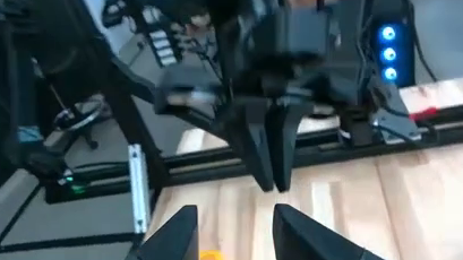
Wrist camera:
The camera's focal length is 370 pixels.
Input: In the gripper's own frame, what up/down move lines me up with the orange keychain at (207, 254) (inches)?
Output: 10.2 down
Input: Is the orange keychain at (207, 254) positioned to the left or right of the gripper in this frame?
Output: left
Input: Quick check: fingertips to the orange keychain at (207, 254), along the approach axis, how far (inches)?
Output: 14.0
